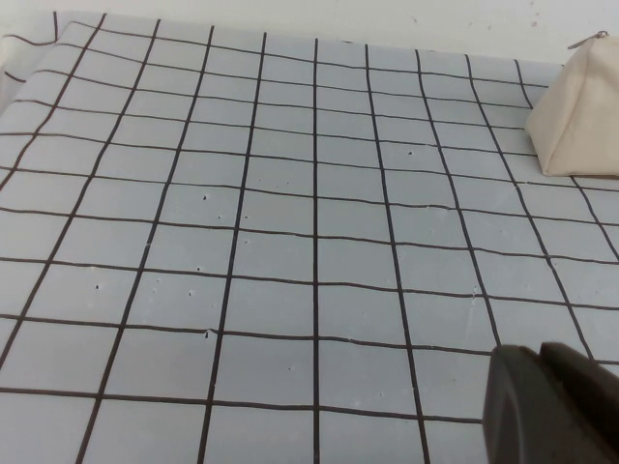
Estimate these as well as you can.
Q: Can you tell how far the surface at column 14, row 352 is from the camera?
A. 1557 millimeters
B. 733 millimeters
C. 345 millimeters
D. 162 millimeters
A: C. 345 millimeters
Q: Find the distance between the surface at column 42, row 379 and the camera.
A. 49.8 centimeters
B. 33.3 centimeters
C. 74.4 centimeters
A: B. 33.3 centimeters
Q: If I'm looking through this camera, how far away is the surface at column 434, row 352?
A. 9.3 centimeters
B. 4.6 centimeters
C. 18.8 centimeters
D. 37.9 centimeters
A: D. 37.9 centimeters
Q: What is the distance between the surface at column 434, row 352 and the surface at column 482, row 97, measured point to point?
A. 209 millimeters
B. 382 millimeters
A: B. 382 millimeters
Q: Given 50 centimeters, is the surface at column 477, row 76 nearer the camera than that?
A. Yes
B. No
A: B. No
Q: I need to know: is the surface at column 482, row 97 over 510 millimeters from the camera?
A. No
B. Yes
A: B. Yes
